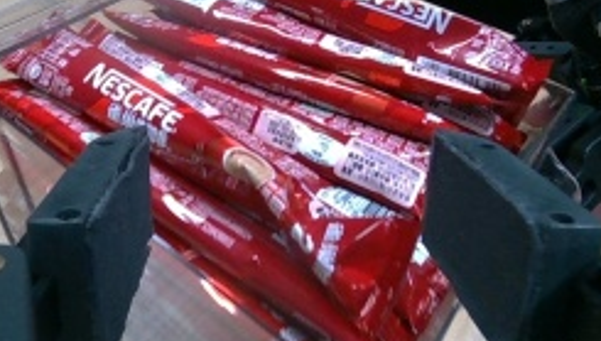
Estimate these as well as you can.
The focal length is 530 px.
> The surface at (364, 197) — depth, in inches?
6.3 in
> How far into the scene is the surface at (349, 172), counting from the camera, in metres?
0.162 m
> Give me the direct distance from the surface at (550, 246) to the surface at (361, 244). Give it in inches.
2.4 in
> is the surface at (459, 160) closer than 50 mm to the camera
nope
